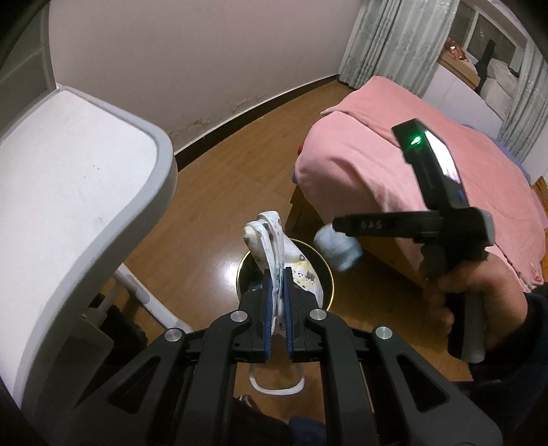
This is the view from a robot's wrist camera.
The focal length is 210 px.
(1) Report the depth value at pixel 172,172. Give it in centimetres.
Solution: 9.6
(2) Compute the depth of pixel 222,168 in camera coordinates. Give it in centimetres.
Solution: 97.7
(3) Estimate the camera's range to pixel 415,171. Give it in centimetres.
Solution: 13.0
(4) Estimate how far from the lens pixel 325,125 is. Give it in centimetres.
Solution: 56.6
